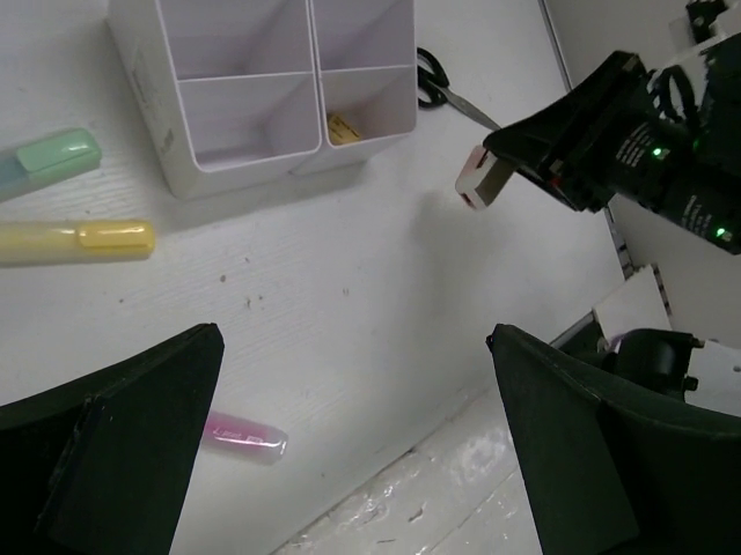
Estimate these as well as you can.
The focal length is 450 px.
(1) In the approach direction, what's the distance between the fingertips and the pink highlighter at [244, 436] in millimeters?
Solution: ~40 mm
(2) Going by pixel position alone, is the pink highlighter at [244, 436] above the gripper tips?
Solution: no
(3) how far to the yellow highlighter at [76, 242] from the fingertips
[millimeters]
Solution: ~227 mm
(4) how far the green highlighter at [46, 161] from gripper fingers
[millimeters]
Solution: ~250 mm
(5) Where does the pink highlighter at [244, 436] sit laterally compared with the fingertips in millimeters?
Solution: 89 mm left
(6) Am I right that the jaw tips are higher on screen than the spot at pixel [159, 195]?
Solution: no
